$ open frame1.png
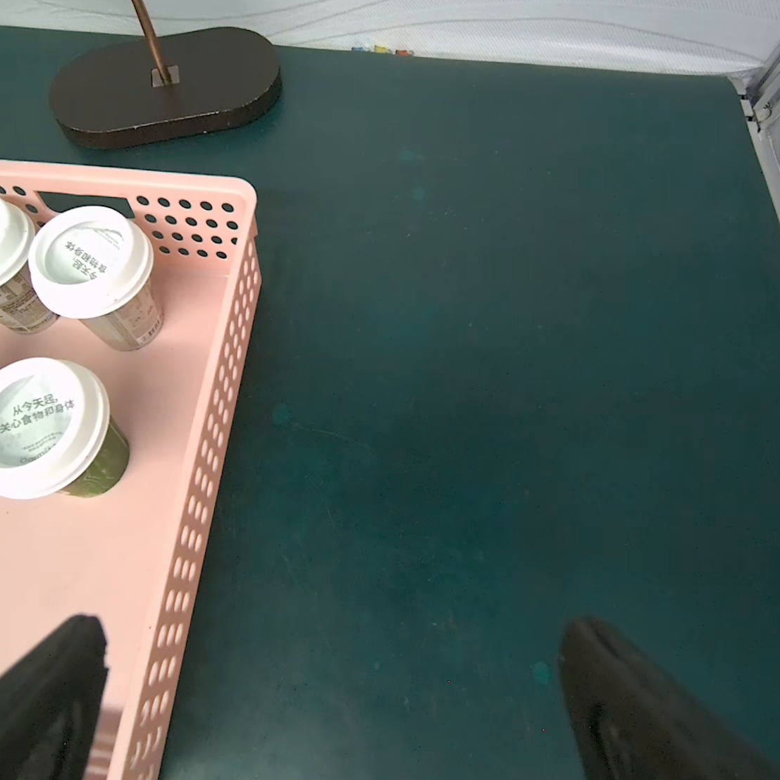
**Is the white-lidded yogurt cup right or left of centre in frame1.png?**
left

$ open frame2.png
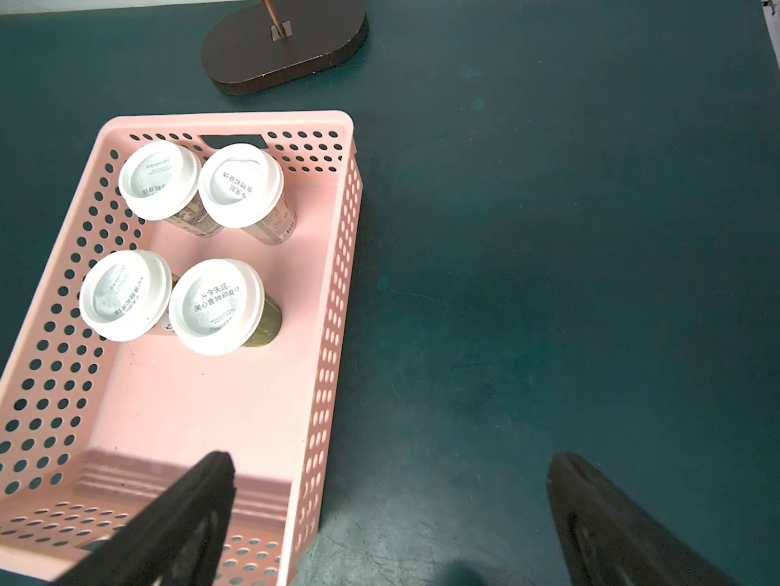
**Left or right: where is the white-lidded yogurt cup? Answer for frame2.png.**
left

